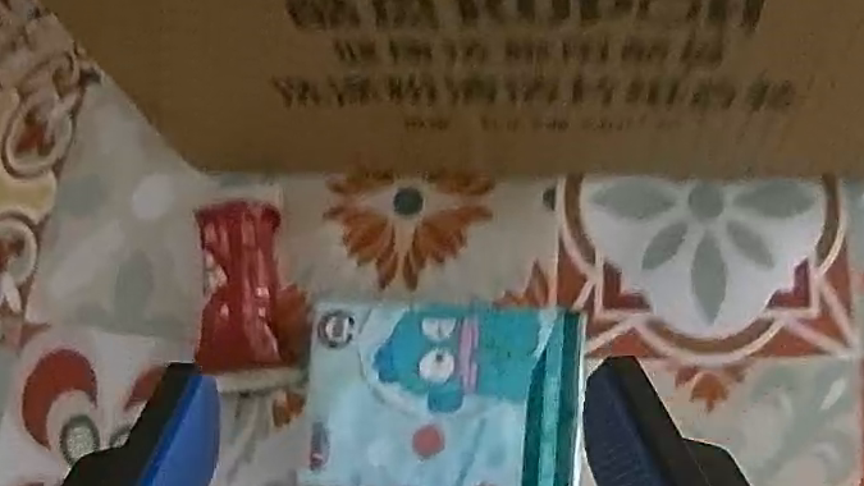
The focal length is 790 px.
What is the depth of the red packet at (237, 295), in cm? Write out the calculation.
True size ~ 5.2 cm
Endpoints: (234, 200), (241, 370)
Apparent size = sqrt((241 - 234)**2 + (370 - 200)**2) = 170 px
Depth = focal length * true size / apparent size = 790 * 5.2 / 170 = 24.2 cm
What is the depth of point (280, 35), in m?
0.180
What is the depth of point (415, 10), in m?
0.165
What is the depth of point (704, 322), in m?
0.209
